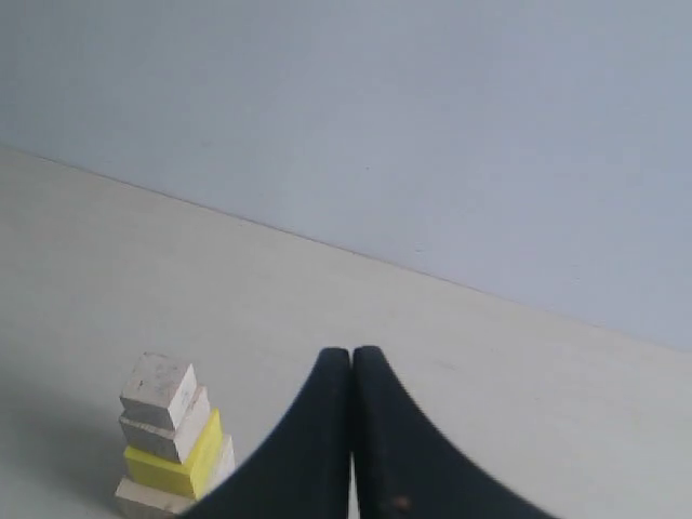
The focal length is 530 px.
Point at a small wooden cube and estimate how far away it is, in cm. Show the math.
Pixel: (157, 394)
Edge pixels: (149, 424), (167, 357)
Apparent span = sqrt((167 - 149)^2 + (424 - 357)^2) = 69 px
True span ≈ 5.2 cm
Distance = focal length * true span / apparent span = 530 * 5.2 / 69 = 39.9 cm
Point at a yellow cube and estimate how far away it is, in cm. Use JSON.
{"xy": [186, 478], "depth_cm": 45.4}
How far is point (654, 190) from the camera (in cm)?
59.7
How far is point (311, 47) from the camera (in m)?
0.616
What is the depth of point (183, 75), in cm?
70.5
